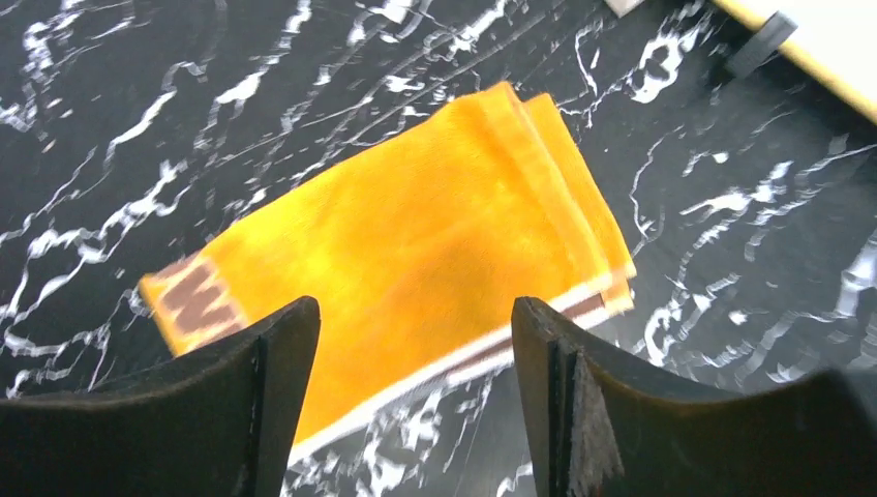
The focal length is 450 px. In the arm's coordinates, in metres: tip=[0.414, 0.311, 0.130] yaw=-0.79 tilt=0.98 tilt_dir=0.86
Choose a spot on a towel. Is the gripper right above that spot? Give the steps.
Towel: at (458, 222)
Spot straight below the gripper: (441, 301)
Offset right in the picture ≈ 0.010 m
Offset up in the picture ≈ 0.044 m
Picture right, in the arm's axes = (cos(yaw), sin(yaw)) = (cos(-0.79), sin(-0.79)) = (0.704, -0.710)
Picture up, in the arm's axes = (-sin(yaw), cos(yaw)) = (0.710, 0.704)
Move = offset right × picture right + offset up × picture up = 0.010 × (0.704, -0.710) + 0.044 × (0.710, 0.704) = (0.038, 0.024) m
Target = tip + move = (0.414, 0.311) + (0.038, 0.024) = (0.452, 0.335) m
Length of the move = √(0.038² + 0.024²) = 0.045 m
Lined up (within 0.02 m)? 0.045 ≥ 0.02, so no
